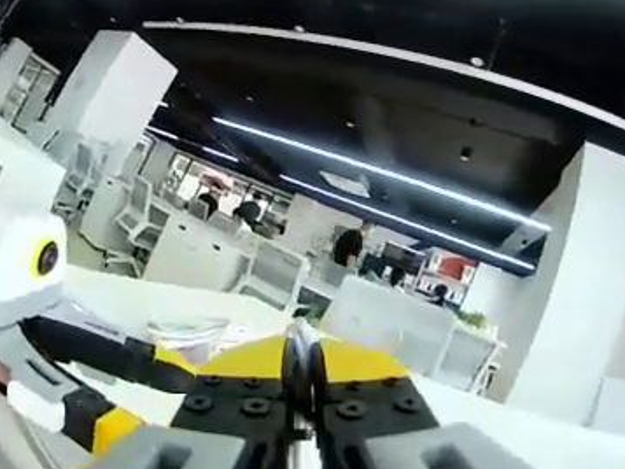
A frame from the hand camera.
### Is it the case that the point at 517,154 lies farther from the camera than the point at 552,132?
Yes

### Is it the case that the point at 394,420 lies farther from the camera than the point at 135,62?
No

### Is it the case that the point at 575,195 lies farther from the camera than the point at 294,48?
No

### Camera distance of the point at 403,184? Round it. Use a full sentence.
Relative to the camera, the point at 403,184 sits at a depth of 5.0 m.

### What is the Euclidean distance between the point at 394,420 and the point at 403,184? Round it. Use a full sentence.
In the real scene, the point at 394,420 and the point at 403,184 are separated by 5.2 m, point to point.

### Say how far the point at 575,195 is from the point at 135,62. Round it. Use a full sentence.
Taking depth into account, the point at 575,195 and the point at 135,62 are 5.3 m apart.

